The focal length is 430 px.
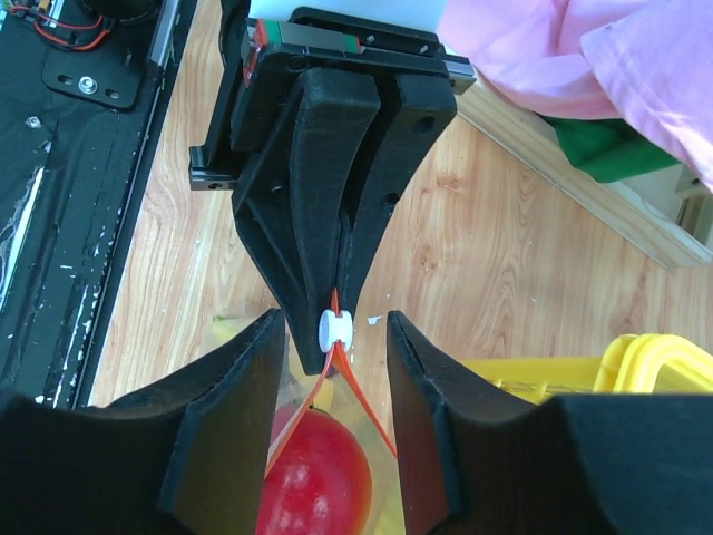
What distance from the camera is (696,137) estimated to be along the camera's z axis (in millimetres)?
257

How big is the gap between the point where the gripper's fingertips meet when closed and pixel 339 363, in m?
0.03

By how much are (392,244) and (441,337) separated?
107 mm

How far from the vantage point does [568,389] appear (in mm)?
257

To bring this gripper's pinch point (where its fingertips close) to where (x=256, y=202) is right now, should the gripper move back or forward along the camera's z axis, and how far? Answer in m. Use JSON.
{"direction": "forward", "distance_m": 0.026}

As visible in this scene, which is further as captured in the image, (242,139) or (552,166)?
(552,166)

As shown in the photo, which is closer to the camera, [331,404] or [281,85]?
[281,85]

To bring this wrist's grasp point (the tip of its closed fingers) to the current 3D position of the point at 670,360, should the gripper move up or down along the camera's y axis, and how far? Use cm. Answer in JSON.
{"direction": "down", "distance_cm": 2.9}

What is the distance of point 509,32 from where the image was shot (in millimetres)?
481

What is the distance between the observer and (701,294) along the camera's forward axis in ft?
1.85

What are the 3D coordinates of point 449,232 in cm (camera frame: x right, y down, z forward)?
(10.2, -3.4, 45.8)

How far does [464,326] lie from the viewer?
45.2cm

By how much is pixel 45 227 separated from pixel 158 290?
0.325ft

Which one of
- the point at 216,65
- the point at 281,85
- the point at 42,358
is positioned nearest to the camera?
the point at 281,85

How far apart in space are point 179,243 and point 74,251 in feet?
0.27

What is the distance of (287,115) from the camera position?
0.13m

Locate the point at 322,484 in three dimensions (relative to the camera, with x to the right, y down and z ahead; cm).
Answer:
(-1.4, 9.7, 19.1)

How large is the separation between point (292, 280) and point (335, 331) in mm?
30

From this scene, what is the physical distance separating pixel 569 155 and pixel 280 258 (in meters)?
0.38

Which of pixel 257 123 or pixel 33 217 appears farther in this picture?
pixel 33 217

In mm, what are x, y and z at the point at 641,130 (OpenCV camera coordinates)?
(183, -85, 272)

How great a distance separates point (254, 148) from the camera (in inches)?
5.86

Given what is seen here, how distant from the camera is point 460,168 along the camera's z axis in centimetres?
46.9

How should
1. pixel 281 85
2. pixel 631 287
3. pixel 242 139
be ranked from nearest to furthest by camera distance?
1. pixel 281 85
2. pixel 242 139
3. pixel 631 287

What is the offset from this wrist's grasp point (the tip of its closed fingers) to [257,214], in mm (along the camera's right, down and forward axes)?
(-32, -40, 27)

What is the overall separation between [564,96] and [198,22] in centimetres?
33.3

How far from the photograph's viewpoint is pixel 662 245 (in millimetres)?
513
